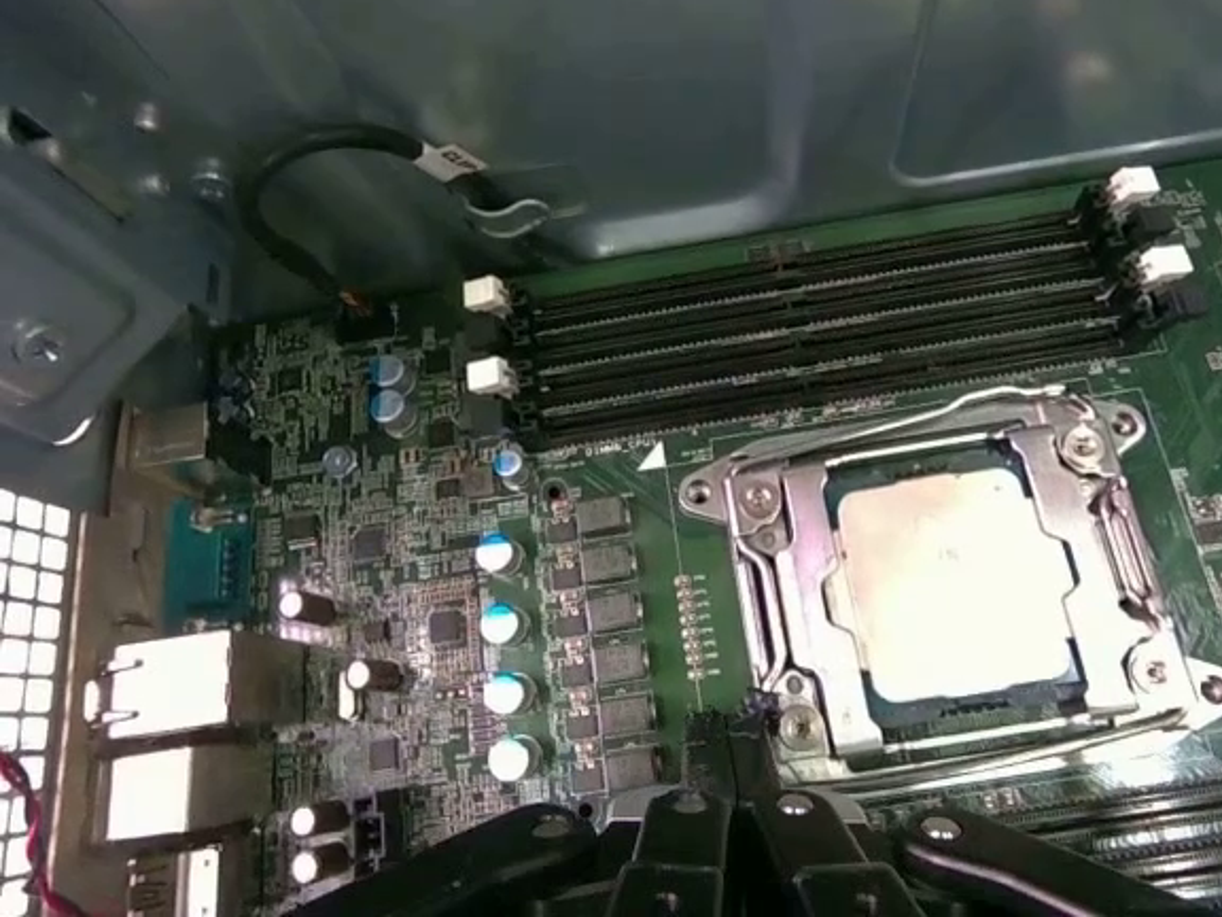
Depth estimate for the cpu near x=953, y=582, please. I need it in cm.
16.9 centimeters

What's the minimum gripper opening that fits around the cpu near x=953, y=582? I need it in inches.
1.9 inches

